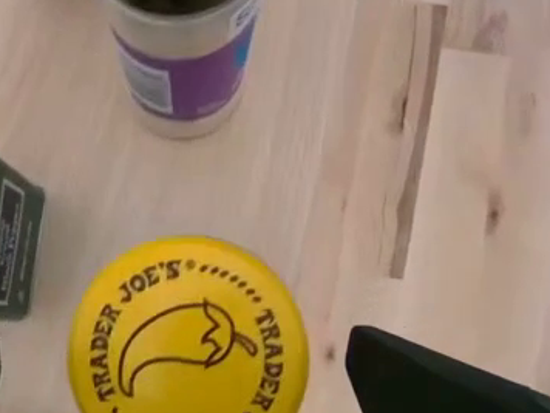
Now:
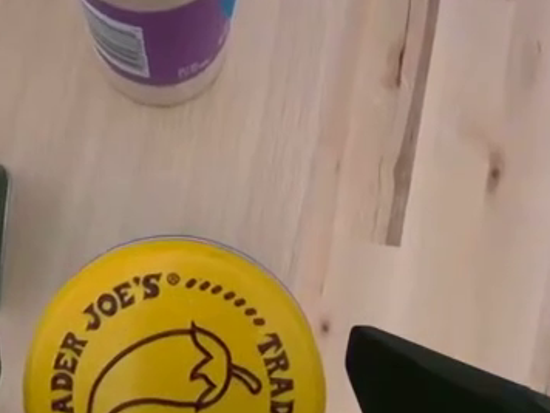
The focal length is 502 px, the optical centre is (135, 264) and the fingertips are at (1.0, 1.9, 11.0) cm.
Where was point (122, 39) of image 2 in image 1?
[151, 81]
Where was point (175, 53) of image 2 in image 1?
[195, 94]
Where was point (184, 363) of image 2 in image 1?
[197, 330]
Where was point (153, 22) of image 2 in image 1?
[178, 68]
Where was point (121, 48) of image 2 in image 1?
[149, 89]
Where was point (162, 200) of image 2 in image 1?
[181, 221]
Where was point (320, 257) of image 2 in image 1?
[327, 286]
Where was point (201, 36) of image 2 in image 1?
[218, 81]
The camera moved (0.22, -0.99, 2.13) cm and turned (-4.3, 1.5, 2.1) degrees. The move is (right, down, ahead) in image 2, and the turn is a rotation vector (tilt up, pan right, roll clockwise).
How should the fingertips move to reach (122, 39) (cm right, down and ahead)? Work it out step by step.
In image 1: (151, 81)
Lens distortion: small, but there's too little parallax to triangulate reliably
Depth by eye ≈ 13.7 cm
Right of the camera = (x - centre x) × depth / focal length = (122 - 135) × 13.7 / 502 = -0.4 cm
Down from the camera = (y - centre y) × depth / focal length = (39 - 264) × 13.7 / 502 = -6.1 cm
Offset = (right, down, depth) - fingertips = (-0.4, -6.1, 13.7) - (1.0, 1.9, 11.0) = (-1.4, -8.0, 2.7) cm
Would the fingertips close on that exact spot? no
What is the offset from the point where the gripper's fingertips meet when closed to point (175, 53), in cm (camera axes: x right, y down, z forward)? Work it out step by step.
In image 1: (195, 94)
Lens distortion: small
Corrected for the turn = (195, 94) rotated by (4.3, -1.5, -2.1) degrees = (176, 49)
Shift in y = 49 - 53 = -4 px, too small to triangulate
Depth by eye ≈ 14.1 cm
Right of the camera = (x - centre x) × depth / focal length = (175 - 135) × 14.1 / 502 = 1.1 cm
Down from the camera = (y - centre y) × depth / focal length = (53 - 264) × 14.1 / 502 = -5.9 cm
Offset = (right, down, depth) - fingertips = (1.1, -5.9, 14.1) - (1.0, 1.9, 11.0) = (0.1, -7.8, 3.1) cm
Would the fingertips close on that exact spot? no
